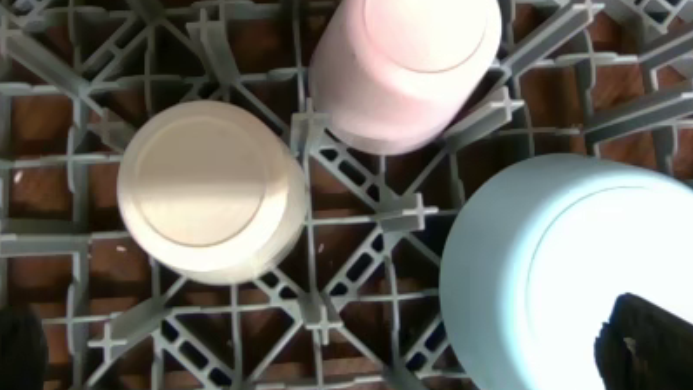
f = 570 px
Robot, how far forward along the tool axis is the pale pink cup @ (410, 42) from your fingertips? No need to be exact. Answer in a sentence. Measured along the approach axis, the fingertips are short of the pale pink cup @ (410, 42) by 0.13m.
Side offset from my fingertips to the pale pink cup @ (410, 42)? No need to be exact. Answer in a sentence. Relative to the jaws, the side-to-side position of the pale pink cup @ (410, 42) is 0.03m right.
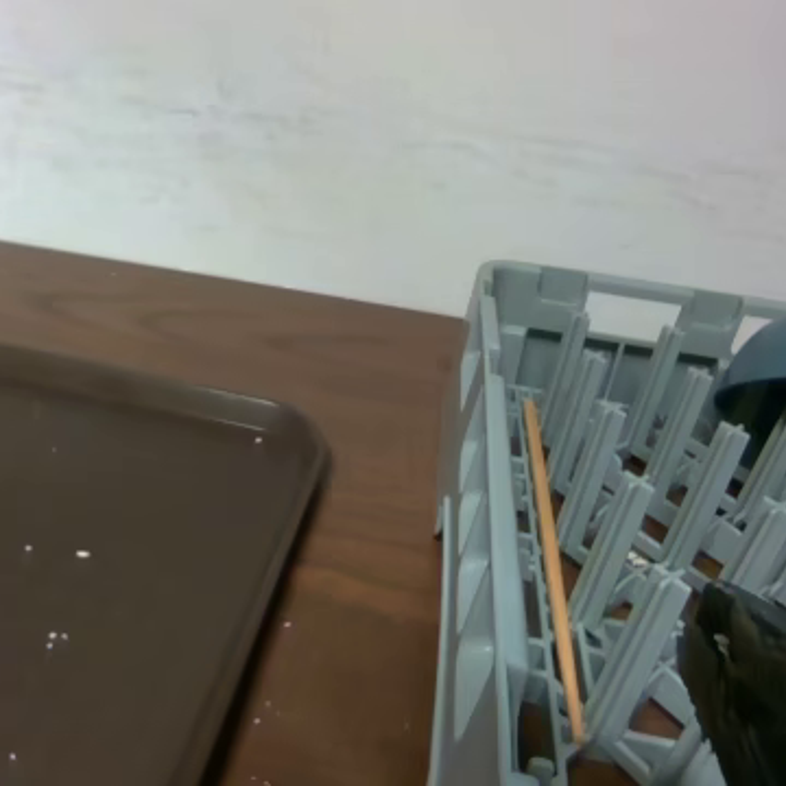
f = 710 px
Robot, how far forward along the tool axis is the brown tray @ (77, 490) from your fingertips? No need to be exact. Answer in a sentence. Measured along the approach axis, the fingertips are short of the brown tray by 0.24m.
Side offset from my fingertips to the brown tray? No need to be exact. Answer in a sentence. Relative to the jaws, the side-to-side position of the brown tray is 0.13m left.
